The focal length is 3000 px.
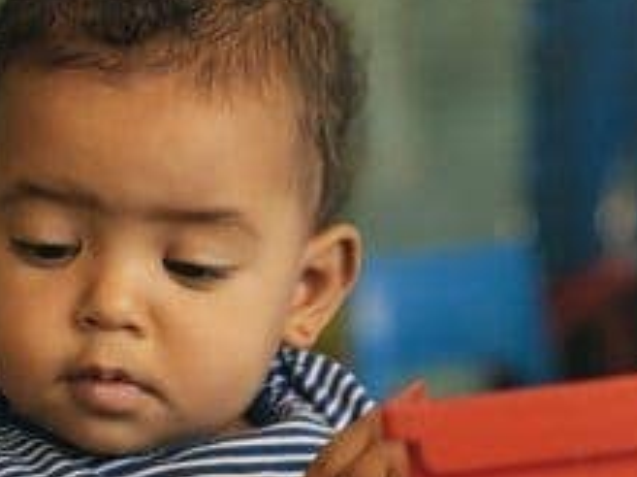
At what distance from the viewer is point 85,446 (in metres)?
1.11

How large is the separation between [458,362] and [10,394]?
3.01 meters

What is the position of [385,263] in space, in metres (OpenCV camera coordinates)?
(0.09, 0.03, 4.15)

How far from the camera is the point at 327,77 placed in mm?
1214

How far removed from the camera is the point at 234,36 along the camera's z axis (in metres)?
1.14

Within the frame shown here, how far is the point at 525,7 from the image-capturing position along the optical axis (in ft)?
19.5

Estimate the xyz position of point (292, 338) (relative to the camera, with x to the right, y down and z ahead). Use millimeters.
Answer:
(-11, 42, 1263)

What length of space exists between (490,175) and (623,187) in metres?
0.82

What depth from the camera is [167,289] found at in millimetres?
1070

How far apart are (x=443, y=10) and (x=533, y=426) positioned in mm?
5461

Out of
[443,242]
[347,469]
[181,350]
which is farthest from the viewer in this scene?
[443,242]

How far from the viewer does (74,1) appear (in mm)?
1140

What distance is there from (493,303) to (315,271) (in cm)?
290

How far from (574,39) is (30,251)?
4.29 meters

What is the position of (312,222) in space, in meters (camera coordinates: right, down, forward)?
(0.00, -0.01, 1.22)

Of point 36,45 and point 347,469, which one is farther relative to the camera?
point 36,45

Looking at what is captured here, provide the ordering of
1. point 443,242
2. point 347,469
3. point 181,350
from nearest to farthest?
point 347,469 → point 181,350 → point 443,242

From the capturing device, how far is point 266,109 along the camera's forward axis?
3.71ft

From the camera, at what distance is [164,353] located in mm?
1072

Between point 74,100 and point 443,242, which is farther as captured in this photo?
point 443,242

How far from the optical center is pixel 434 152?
19.8 feet

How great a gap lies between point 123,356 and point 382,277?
120 inches
